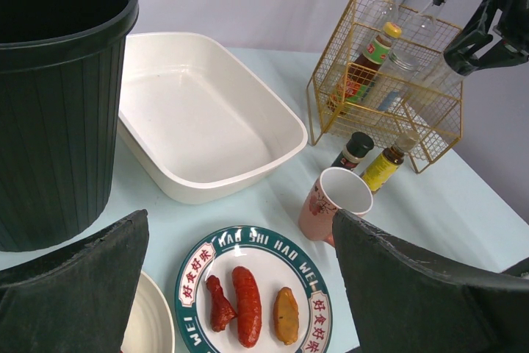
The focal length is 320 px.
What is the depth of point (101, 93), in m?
0.26
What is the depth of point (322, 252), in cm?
48.4
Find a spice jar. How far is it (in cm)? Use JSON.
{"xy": [361, 145], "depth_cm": 52.0}
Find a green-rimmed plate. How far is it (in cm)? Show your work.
Pixel: (248, 246)
Edge pixels: (175, 289), (326, 289)
Apparent span = 326 - 175 = 151 px
Actual span ≈ 19.7 cm
Depth = focal length · actual span / apparent span = 320 · 19.7 / 151 = 41.7 cm
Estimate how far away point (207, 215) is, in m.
0.47
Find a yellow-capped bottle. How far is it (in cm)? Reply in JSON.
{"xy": [386, 163], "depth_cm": 51.6}
